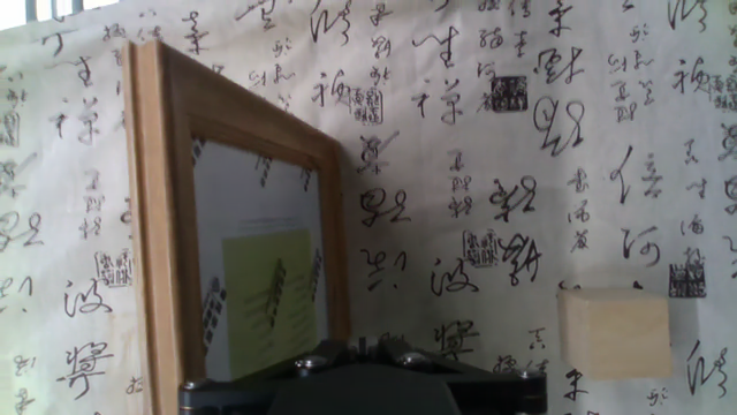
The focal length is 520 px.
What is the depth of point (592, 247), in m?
0.43
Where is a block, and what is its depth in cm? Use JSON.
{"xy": [615, 334], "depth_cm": 37.4}
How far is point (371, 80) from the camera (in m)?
0.44
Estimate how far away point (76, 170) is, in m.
0.43
